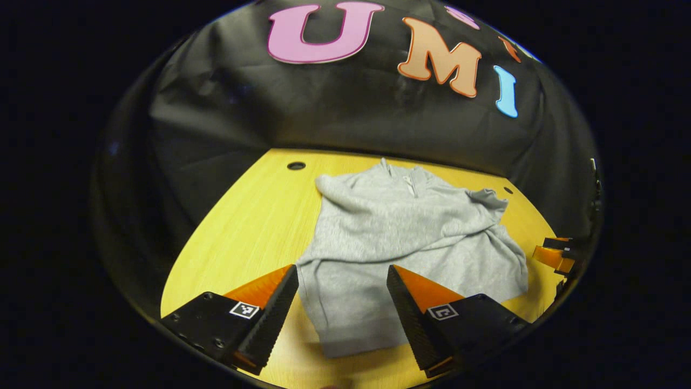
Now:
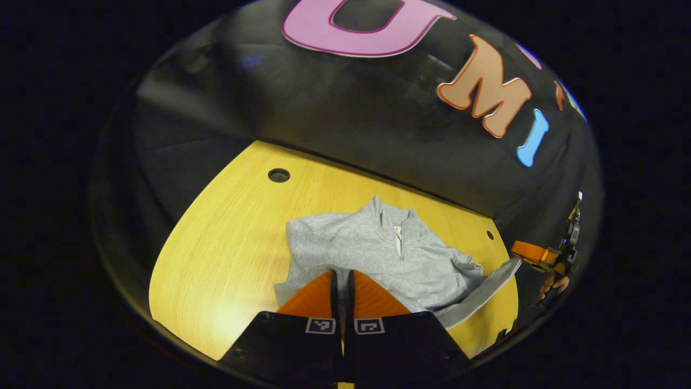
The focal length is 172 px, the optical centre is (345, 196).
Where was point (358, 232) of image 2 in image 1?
[372, 180]
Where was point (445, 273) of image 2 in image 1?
[463, 203]
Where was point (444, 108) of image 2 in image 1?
[412, 83]
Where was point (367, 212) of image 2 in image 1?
[376, 168]
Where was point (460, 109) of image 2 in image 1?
[425, 80]
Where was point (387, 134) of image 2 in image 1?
[378, 112]
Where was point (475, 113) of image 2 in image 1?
[439, 80]
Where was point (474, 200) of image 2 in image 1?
[476, 157]
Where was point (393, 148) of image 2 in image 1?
[386, 122]
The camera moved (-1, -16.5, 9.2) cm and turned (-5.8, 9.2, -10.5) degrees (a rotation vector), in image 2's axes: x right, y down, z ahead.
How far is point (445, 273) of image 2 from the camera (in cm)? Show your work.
Same point in image 1: (463, 203)
Lens distortion: too large to triangulate
Estimated depth: about 29.7 cm
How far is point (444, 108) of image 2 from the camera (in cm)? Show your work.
Same point in image 1: (412, 83)
Lens distortion: too large to triangulate
Estimated depth: about 28.5 cm
